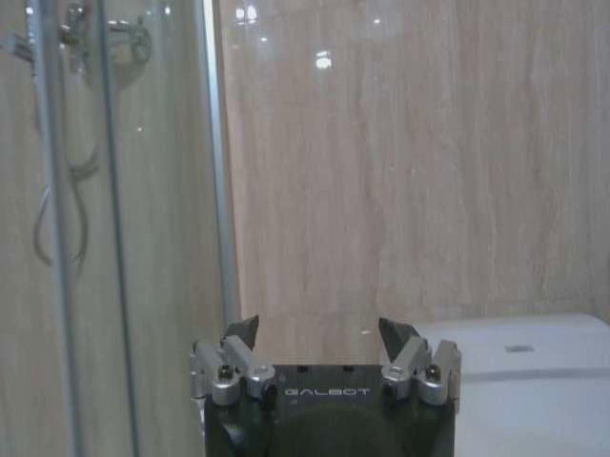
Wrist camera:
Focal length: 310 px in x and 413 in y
Input: Which is closest to the camera between the point at (x=514, y=353) and the point at (x=403, y=258)? Answer in a sentence.
Output: Of the point at (x=514, y=353) and the point at (x=403, y=258), the lower depth value goes to the point at (x=514, y=353).
Input: Which is closest to the camera between the point at (x=183, y=129) and the point at (x=46, y=342)? Answer in a sentence.
Output: Of the point at (x=183, y=129) and the point at (x=46, y=342), the lower depth value goes to the point at (x=183, y=129).
Input: Which is closest to the camera between the point at (x=472, y=192) and the point at (x=8, y=301)? Answer in a sentence.
Output: Of the point at (x=472, y=192) and the point at (x=8, y=301), the lower depth value goes to the point at (x=472, y=192).
Input: In this picture, how far from the camera is the point at (x=270, y=113) in inches? Tell me briefly.
Output: The depth of the point at (x=270, y=113) is 31.0 in.
Input: If you measured straight from the point at (x=46, y=342) to the point at (x=270, y=113) with a ruler, what would you get in inches? Answer in a sentence.
Output: Measured in 3D, the distance from the point at (x=46, y=342) to the point at (x=270, y=113) is 31.3 in.
